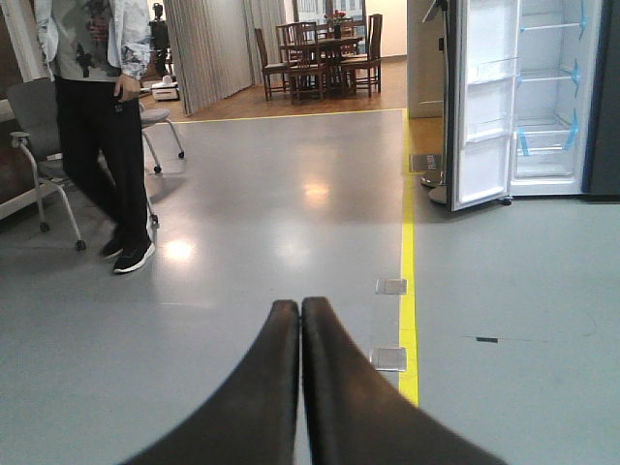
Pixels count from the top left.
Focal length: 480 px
What distance is the point at (591,89) from the camera at? Round it.
about 234 cm

What distance is the point at (507,109) from the camera at? Round it.
about 234 cm

What distance is the point at (178,243) from the camera at? Round it.
about 257 cm

What distance is the point at (483,210) from the camera at? Round it.
about 252 cm

